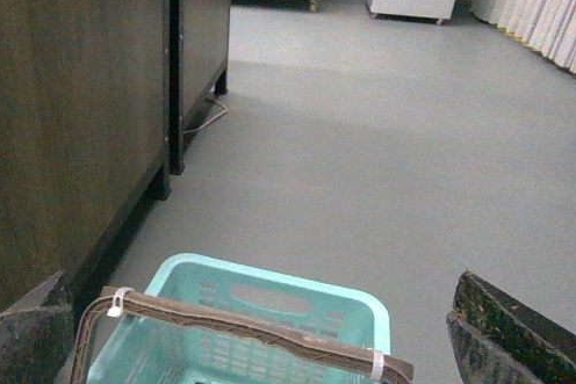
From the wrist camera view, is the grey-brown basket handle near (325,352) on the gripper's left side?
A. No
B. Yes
A
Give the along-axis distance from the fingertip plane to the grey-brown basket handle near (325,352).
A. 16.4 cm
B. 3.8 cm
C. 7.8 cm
A
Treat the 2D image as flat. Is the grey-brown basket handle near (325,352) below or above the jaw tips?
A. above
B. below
B
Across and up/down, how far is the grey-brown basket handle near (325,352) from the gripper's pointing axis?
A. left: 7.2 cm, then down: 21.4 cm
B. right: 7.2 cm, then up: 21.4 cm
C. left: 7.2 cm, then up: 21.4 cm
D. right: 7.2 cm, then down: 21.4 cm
D
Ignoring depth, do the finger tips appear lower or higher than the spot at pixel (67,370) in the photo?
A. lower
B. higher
B
